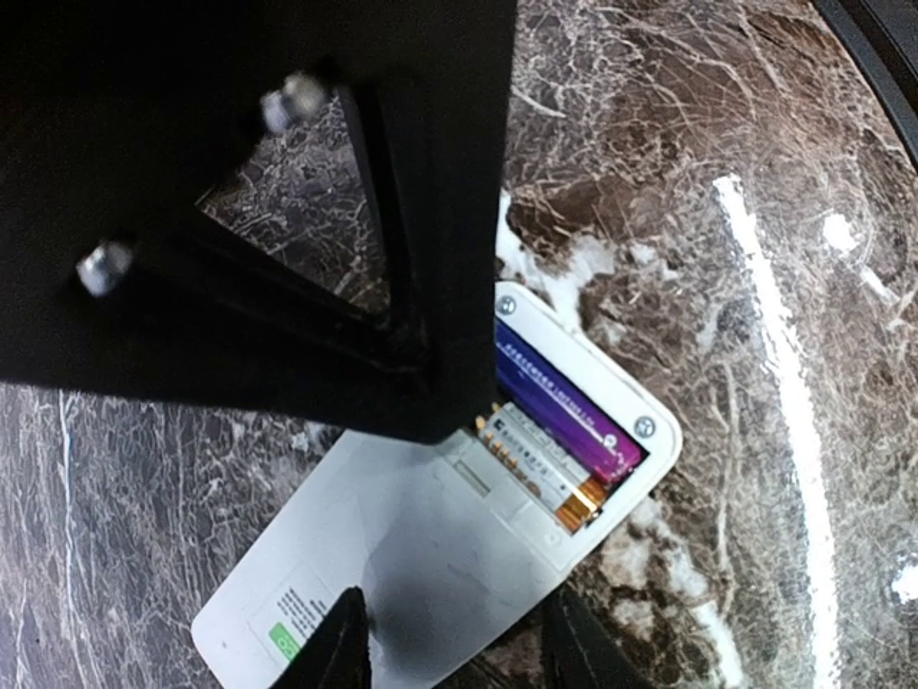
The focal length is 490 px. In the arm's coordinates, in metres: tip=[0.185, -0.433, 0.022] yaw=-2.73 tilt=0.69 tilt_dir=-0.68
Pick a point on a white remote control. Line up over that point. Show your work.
White remote control: pixel (416, 560)
Going straight down, the gripper lands at: (458, 607)
Gap right in the image ≈ -0.007 m
Gap up in the image ≈ 0.011 m
Image right, in the arm's axes = (cos(yaw), sin(yaw)) = (cos(-2.73), sin(-2.73)) = (-0.916, -0.400)
Image up, in the arm's axes = (-sin(yaw), cos(yaw)) = (0.400, -0.916)
Move = gap right × image right + gap up × image up = -0.007 × (-0.916, -0.400) + 0.011 × (0.400, -0.916) = (0.011, -0.007) m
New position = tip + move = (0.185, -0.433) + (0.011, -0.007) = (0.196, -0.440) m
Distance to move = √(0.011² + (-0.007)²) = 0.013 m
Lined up before moving (within 0.02 m)? 0.013 < 0.02, so yes
